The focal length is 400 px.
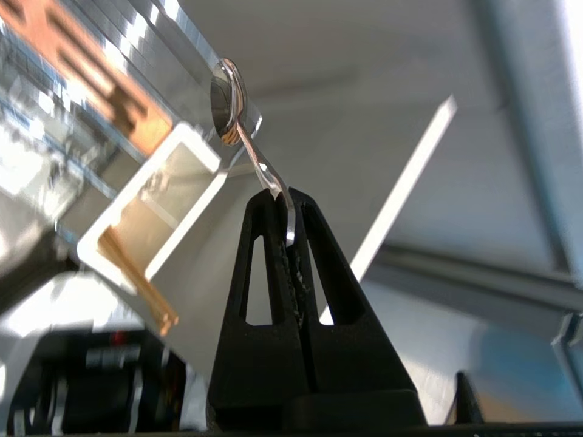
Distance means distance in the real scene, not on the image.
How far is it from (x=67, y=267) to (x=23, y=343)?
142mm

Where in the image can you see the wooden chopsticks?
(141, 288)

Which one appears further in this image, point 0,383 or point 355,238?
point 0,383

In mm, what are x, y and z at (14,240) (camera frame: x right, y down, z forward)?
(-591, 46, 778)

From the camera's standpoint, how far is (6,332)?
1.916 feet

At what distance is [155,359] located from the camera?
0.777 meters

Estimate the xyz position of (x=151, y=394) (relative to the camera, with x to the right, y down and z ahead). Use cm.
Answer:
(-29.1, 36.5, 78.2)

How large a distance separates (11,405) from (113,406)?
0.183 meters

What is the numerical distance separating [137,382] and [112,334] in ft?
0.406

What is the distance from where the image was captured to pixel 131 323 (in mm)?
732

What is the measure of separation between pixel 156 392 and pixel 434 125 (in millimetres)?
749

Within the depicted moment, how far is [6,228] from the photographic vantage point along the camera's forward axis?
77.6cm

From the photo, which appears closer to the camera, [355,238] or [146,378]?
[355,238]

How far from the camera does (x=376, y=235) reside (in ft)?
0.966

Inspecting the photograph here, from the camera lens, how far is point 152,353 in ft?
2.527

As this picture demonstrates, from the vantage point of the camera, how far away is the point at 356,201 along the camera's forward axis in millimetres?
318

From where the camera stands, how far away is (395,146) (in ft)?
1.097

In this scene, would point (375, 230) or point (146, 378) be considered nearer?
point (375, 230)
